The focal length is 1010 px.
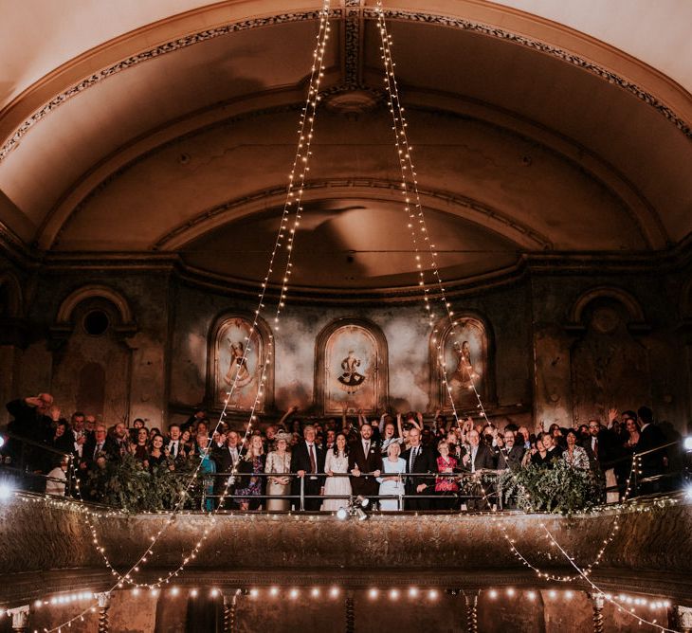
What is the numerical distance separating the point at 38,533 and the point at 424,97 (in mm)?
10201

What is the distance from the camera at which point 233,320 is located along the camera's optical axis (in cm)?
1903

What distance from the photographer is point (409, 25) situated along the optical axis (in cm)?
1541

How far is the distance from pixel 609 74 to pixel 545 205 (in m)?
3.27

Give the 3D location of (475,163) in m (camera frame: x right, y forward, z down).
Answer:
(2.27, 17.77, -2.69)

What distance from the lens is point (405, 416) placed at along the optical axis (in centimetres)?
1775

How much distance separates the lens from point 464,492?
44.8ft

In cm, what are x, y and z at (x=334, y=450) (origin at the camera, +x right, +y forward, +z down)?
(-16, 1380, 183)

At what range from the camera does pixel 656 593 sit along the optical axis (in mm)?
10859

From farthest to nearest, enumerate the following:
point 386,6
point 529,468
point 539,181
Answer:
point 539,181
point 386,6
point 529,468

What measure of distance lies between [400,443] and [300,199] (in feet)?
18.3

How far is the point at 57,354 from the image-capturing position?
17.0 metres

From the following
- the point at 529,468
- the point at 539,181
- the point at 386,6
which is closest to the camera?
the point at 529,468

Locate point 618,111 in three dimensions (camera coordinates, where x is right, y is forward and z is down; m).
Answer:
(4.25, 15.77, -3.20)

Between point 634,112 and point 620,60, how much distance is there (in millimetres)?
1108

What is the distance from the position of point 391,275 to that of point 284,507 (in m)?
6.98

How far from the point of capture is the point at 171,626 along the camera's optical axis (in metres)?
15.7

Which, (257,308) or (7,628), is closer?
(7,628)

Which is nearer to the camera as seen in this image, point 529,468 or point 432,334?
point 529,468

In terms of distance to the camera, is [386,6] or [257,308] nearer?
[386,6]

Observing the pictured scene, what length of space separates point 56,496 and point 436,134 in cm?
971

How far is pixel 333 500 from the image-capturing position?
1369 centimetres

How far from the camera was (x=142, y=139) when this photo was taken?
57.4 feet
